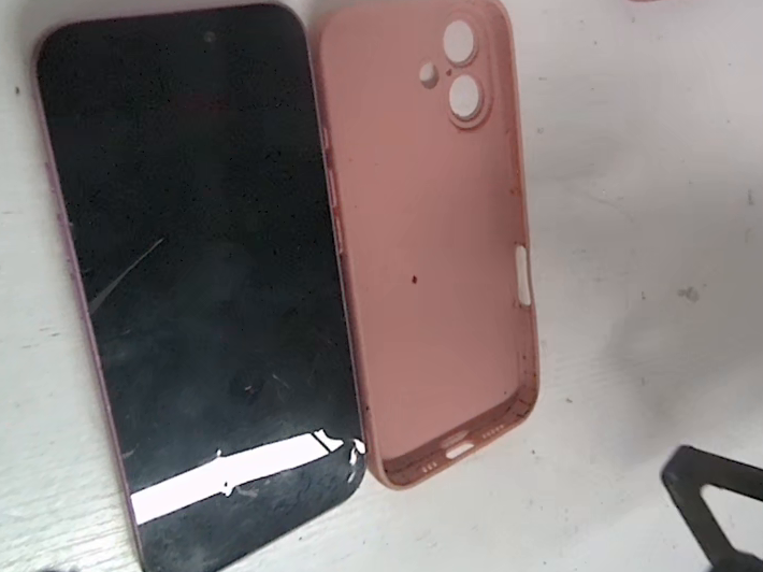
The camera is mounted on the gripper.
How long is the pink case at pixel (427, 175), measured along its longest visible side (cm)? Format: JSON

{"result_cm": 15.4}

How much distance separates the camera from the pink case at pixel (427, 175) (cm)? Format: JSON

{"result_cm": 24.7}

